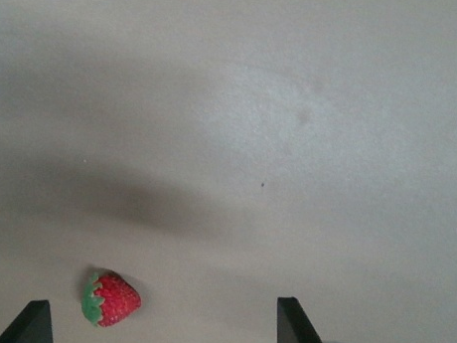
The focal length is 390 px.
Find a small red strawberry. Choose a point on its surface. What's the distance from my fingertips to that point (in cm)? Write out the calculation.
Where the fingertips would meet: pixel (164, 305), depth ≈ 16.4 cm
Small red strawberry: pixel (109, 300), depth ≈ 23.4 cm
Ahead = object depth - fingertip depth = 23.4 - 16.4 = 7.0 cm
Right of the fingertips ≈ -3.8 cm
Down from the fingertips ≈ 2.3 cm
Distance = sqrt(ahead^2 + right^2 + down^2) = sqrt(7.0^2 + (-3.8)^2 + 2.3^2) = 8.3 cm
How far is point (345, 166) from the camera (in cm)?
24.6
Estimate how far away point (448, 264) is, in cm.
26.3
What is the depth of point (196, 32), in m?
0.227
